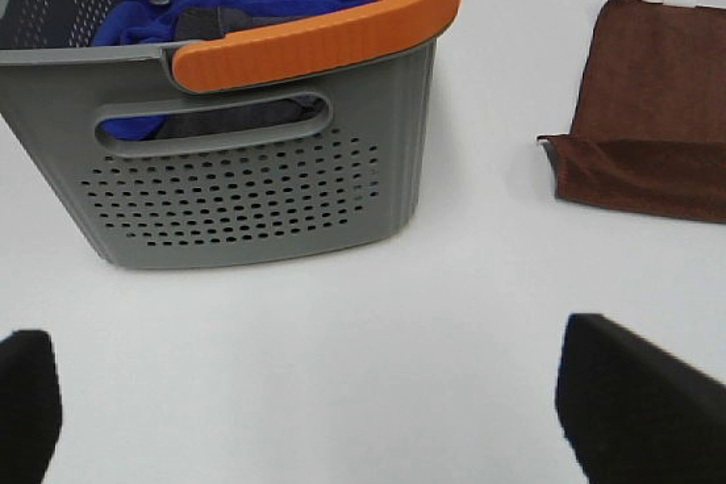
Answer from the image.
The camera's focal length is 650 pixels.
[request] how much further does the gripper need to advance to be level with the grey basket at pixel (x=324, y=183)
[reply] About 0.255 meters.
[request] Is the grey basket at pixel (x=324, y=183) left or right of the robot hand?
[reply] Right.
